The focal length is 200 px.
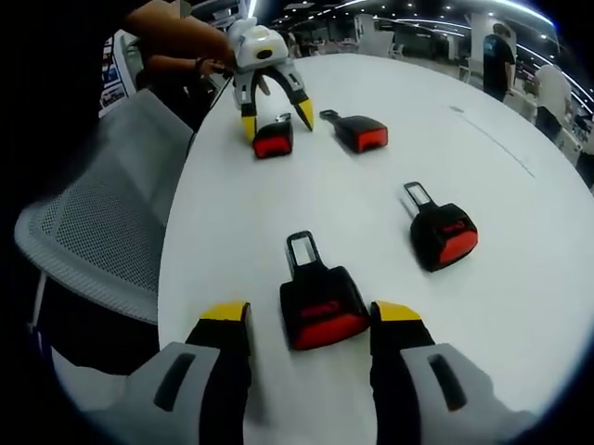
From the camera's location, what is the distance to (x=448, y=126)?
268 mm

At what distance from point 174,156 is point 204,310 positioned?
381mm

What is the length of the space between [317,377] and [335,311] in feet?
0.17

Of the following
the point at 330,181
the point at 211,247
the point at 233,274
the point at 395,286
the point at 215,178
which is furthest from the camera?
the point at 215,178

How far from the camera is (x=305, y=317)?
10.4 centimetres

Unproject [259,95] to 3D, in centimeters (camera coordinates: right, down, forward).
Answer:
(-13.8, -39.7, 52.9)

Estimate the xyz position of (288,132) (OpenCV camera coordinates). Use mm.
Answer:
(-19, -117, 245)

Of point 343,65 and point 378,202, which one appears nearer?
point 378,202

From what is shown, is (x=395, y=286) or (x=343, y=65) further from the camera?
(x=343, y=65)

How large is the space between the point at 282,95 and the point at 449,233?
53.4 cm

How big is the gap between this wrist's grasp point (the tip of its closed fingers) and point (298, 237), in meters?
0.06

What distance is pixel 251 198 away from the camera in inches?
8.41

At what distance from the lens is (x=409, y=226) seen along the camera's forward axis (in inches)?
6.24

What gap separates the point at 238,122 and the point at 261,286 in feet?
1.25

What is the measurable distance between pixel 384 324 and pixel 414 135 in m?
0.29

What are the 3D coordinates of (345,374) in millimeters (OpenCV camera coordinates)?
(28, 101, 97)

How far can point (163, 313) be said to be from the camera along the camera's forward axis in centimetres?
13.8

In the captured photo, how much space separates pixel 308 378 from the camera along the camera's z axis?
0.322 feet

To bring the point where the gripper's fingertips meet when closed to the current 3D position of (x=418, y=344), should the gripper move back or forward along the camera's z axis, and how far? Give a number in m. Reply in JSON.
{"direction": "back", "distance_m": 0.071}

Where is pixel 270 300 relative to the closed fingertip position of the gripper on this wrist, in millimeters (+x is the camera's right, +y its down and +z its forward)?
(-28, 0, 14)

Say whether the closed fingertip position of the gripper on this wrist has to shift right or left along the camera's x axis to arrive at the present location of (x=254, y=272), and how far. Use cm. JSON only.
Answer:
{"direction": "left", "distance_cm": 4.4}

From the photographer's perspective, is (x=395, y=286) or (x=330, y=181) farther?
(x=330, y=181)

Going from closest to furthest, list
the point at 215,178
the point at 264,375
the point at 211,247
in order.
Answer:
1. the point at 264,375
2. the point at 211,247
3. the point at 215,178

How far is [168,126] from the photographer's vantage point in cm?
34.6

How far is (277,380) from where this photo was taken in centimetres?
9.9

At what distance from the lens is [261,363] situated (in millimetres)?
108

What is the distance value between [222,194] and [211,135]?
23.5 centimetres
